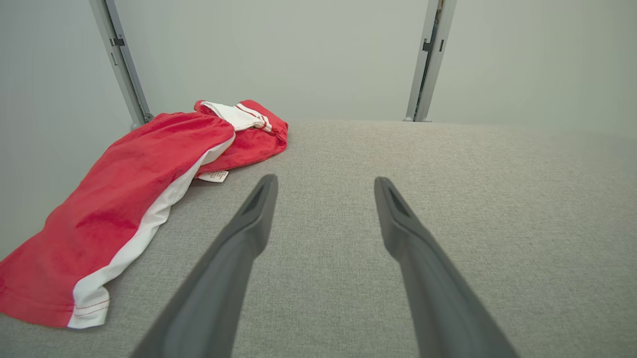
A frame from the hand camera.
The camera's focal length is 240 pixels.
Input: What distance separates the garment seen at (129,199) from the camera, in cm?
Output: 24.8
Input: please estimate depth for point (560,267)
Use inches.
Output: 8.9
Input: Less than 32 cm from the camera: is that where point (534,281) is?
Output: Yes
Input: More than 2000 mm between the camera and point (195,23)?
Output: No
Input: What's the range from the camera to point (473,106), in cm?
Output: 85.7
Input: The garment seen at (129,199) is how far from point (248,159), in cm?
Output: 14.8
